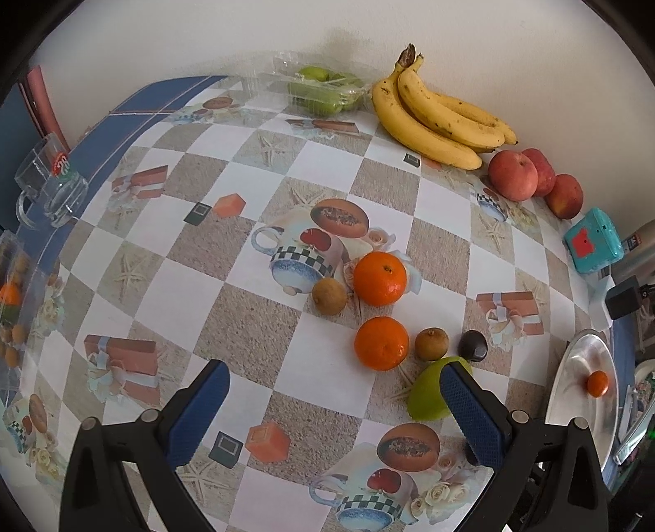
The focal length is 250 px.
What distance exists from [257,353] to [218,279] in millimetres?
67

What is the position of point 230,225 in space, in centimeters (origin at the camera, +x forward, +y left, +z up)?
(21.1, 8.5, 3.6)

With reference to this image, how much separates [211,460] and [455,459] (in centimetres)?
18.7

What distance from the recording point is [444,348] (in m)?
0.16

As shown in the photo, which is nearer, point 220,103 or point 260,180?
point 260,180

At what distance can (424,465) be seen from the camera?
13.7cm

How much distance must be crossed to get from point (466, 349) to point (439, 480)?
0.363 feet

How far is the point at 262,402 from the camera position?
0.15 meters

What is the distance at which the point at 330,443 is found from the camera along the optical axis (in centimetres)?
14.3

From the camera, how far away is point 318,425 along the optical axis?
148 millimetres

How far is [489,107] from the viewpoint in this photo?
0.949 ft

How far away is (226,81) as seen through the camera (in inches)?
13.80

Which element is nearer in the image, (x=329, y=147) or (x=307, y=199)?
(x=307, y=199)

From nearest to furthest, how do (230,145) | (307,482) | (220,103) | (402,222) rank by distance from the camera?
(307,482) → (402,222) → (230,145) → (220,103)

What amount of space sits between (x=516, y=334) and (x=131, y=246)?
386mm

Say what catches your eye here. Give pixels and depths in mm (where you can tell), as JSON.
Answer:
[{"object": "green apple", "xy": [431, 395], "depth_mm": 138}, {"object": "teal box", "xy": [592, 240]}, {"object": "dark plum", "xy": [473, 346], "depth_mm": 167}, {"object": "glass mug", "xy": [52, 187]}]

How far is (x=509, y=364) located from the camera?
0.585ft

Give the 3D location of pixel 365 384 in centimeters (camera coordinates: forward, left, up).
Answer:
(16.5, -2.7, -8.3)
